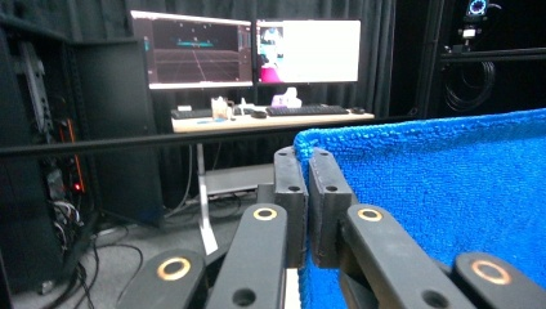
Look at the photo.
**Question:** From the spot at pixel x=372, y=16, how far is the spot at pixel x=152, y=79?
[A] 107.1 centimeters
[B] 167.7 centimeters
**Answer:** [B]

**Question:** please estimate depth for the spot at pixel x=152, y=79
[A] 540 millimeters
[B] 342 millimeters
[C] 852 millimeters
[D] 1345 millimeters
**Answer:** [D]

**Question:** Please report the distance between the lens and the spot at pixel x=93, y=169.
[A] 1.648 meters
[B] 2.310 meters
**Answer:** [A]

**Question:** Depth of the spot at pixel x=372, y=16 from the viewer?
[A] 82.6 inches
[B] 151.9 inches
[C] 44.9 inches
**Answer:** [A]

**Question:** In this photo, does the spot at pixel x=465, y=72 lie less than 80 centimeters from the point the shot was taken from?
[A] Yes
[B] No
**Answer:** [B]

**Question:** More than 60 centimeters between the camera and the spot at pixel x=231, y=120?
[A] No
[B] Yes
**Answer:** [B]

